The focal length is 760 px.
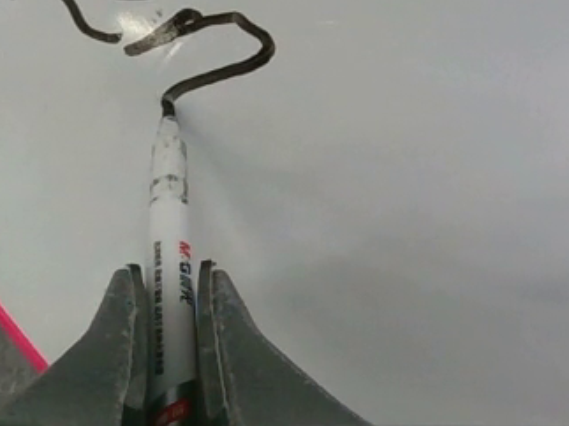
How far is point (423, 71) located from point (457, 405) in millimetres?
90

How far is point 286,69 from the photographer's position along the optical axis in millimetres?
173

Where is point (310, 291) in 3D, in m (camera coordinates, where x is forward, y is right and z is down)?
(0.200, 0.006, 0.020)

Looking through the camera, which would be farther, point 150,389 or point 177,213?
point 177,213

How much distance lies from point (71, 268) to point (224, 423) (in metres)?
0.156

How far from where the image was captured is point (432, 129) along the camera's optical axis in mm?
171

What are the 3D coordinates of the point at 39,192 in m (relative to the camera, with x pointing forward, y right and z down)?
(0.209, -0.070, -0.006)

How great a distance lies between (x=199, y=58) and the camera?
177mm

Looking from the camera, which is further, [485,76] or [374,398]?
[374,398]

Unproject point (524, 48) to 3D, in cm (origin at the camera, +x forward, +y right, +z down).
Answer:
(15.8, 4.7, -3.3)

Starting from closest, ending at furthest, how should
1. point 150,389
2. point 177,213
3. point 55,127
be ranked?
1. point 150,389
2. point 177,213
3. point 55,127

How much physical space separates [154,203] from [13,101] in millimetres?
67

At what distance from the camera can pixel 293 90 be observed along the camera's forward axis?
0.175 metres

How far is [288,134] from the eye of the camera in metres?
0.181

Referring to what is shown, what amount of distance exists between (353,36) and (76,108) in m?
0.075

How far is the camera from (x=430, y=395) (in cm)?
20.5

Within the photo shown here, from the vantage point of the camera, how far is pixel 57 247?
0.711 ft

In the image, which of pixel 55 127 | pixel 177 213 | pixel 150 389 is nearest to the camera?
pixel 150 389

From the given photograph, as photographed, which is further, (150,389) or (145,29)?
(145,29)

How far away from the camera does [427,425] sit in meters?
0.210

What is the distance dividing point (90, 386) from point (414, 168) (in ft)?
0.359

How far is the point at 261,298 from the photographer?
20.5 centimetres

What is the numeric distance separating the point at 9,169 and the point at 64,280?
1.47 inches
